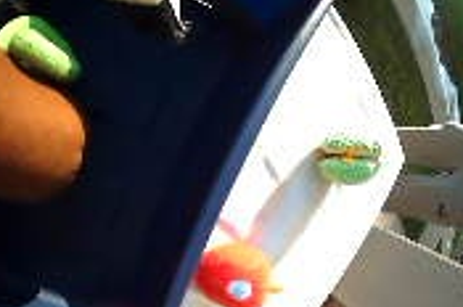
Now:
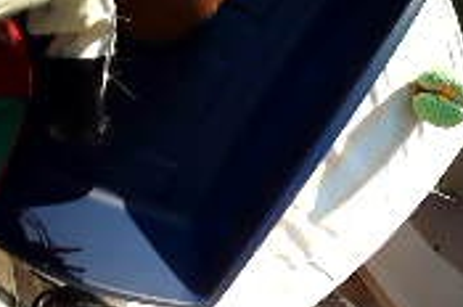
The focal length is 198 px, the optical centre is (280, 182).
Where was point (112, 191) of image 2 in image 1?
[57, 293]
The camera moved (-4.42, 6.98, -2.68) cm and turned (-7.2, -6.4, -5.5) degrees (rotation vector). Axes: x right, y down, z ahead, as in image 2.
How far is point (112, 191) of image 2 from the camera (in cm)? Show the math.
Match in image 1: (57, 293)
Lens distortion: too large to triangulate
Depth by eye ~ 18.2 cm
